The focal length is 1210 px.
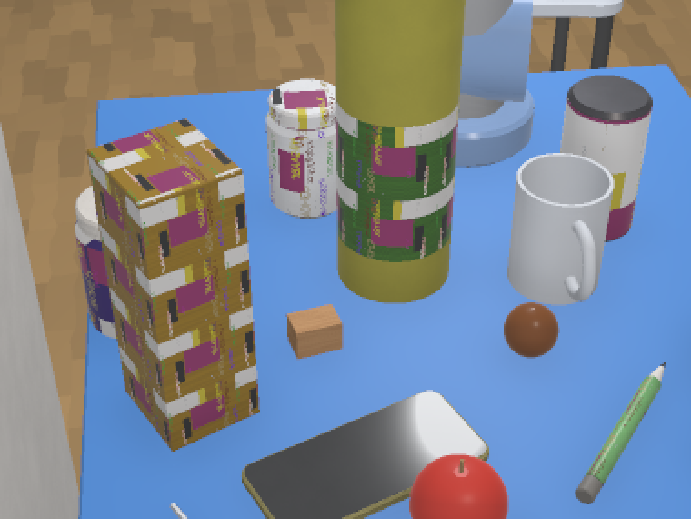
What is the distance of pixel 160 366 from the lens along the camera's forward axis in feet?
2.48

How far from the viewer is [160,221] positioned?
698 millimetres

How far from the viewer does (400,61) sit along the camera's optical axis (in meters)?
0.80

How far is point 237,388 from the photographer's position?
0.81 m

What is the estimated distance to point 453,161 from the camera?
34.73 inches

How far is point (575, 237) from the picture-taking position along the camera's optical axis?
2.904 ft

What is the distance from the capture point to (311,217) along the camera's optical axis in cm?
101.0

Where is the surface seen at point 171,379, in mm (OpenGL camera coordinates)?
(-109, -76, -768)

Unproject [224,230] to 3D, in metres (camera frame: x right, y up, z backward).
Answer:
(-0.072, 0.017, -0.729)

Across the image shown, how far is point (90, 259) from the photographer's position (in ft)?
2.79

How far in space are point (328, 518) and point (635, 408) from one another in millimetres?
226

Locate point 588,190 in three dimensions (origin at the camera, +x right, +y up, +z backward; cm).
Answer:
(18.7, 5.3, -93.0)

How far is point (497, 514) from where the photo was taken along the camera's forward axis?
708mm
